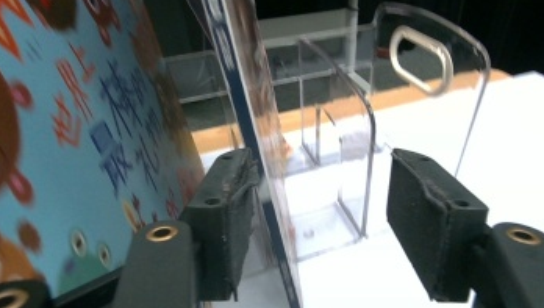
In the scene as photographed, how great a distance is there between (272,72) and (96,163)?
0.22 metres

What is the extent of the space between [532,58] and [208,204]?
164.6cm

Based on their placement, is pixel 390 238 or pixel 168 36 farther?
pixel 168 36

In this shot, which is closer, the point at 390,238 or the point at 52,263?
the point at 52,263

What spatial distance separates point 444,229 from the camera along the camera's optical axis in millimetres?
70

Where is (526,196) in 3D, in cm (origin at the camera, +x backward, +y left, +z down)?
(-29.6, -23.2, 3.9)

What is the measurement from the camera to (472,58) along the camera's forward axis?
0.713 ft

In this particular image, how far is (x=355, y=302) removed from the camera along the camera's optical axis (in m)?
0.23

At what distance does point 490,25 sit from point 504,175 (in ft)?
4.16

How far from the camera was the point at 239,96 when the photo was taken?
0.11 m

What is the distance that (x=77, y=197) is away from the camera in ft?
0.34

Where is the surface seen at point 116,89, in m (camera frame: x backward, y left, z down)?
(-0.160, 0.071, -0.030)

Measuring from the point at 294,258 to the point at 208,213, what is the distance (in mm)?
174

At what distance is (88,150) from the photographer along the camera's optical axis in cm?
12.0

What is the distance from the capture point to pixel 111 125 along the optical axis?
0.475ft

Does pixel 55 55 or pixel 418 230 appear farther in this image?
pixel 55 55

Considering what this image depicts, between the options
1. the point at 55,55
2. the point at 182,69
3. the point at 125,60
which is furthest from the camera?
the point at 182,69

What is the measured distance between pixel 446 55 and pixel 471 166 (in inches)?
5.89

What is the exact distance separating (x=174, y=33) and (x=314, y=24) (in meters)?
0.77

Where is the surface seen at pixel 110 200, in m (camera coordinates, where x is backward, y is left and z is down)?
(-0.126, 0.058, 0.017)

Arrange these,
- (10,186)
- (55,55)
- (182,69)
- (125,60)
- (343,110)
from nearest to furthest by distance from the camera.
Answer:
(10,186), (55,55), (125,60), (343,110), (182,69)

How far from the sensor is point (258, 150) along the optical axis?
0.13 metres

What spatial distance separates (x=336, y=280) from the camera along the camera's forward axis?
0.25 meters
